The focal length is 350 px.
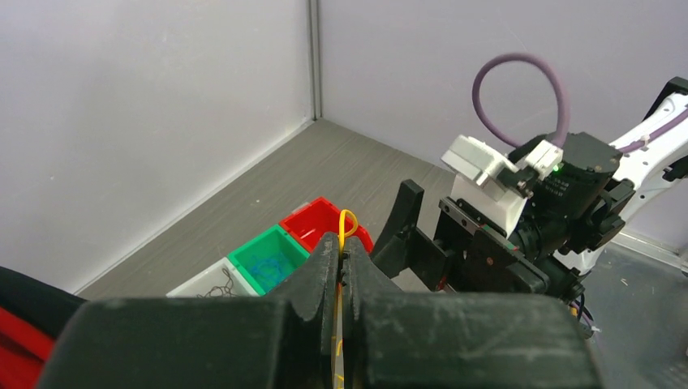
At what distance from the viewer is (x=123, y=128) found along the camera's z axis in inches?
25.96

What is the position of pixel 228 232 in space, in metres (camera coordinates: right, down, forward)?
(-0.265, 0.084, 0.806)

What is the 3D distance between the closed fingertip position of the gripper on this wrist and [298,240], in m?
0.562

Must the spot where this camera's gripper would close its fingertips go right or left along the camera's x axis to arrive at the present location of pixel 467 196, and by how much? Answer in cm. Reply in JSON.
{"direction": "right", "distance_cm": 10.0}

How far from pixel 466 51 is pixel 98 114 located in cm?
75.3

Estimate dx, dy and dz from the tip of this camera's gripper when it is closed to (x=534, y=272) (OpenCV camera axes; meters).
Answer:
(0.129, 0.033, 0.082)

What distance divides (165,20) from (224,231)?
0.443 metres

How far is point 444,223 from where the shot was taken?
12.15 inches

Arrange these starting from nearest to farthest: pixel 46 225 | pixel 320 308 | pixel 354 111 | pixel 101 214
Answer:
pixel 320 308 → pixel 46 225 → pixel 101 214 → pixel 354 111

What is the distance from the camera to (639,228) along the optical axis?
0.792 m

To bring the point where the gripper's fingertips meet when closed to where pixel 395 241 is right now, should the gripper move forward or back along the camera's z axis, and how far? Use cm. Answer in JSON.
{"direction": "forward", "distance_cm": 16.2}

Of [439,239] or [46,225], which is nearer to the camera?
[439,239]

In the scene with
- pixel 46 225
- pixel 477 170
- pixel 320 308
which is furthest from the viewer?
pixel 46 225

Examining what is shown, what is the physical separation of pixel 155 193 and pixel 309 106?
1.792 feet

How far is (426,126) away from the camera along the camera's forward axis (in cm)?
95.9

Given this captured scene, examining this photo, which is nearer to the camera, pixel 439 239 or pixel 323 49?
pixel 439 239

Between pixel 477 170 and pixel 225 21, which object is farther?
pixel 225 21

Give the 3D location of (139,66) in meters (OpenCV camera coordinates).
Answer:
(-0.375, -0.239, 0.639)

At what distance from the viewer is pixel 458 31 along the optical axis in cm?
76.8

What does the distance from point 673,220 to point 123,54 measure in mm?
1142

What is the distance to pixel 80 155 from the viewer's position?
2.015 ft

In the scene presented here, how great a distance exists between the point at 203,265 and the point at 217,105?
1.210 feet

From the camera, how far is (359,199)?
2.912 ft

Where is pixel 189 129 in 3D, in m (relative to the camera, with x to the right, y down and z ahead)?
(-0.346, -0.151, 0.783)

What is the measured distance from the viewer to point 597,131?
72.9 cm

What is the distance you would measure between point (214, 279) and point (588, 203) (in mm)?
593

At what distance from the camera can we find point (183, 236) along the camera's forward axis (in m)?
0.799
